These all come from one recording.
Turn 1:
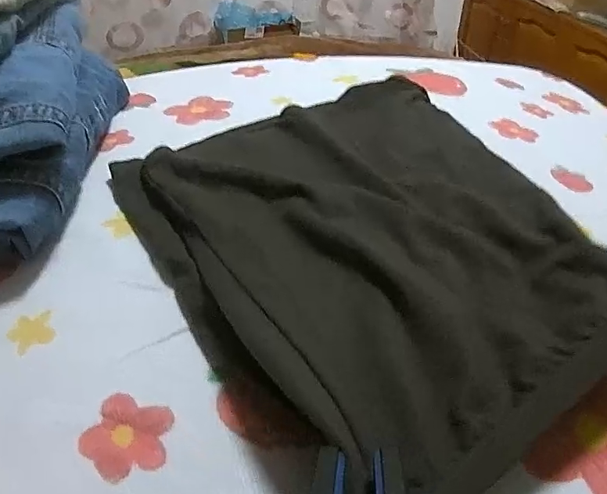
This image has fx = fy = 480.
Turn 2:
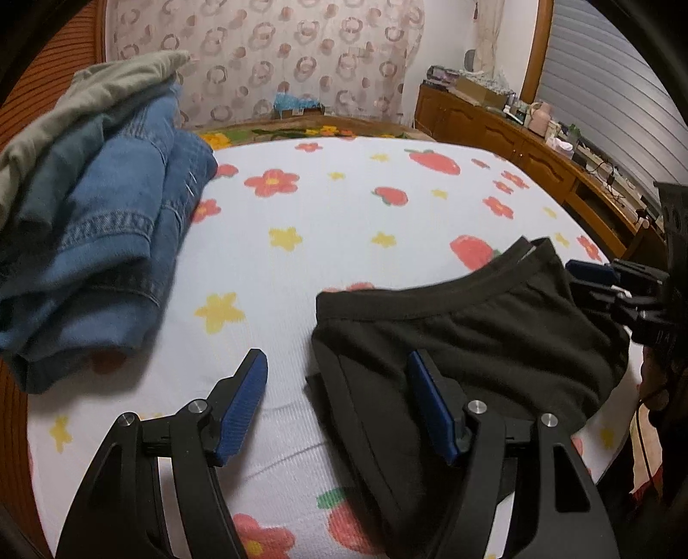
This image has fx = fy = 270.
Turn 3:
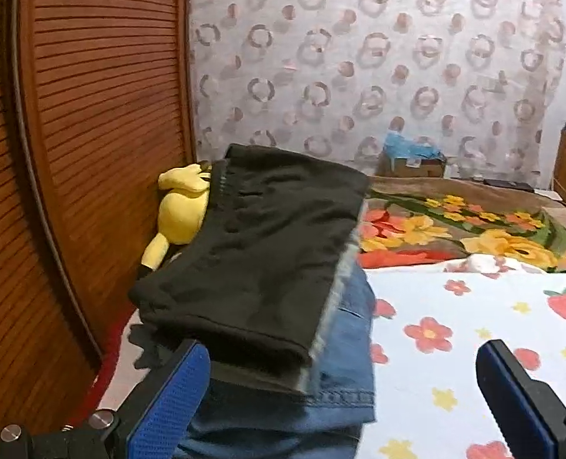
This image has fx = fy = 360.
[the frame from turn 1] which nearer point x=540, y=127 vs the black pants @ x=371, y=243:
black pants @ x=371, y=243
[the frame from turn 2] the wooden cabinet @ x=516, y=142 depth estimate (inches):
41.4
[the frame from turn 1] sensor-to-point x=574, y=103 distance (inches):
18.1
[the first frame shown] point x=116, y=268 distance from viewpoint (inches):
8.7
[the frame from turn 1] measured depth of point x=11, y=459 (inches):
5.5
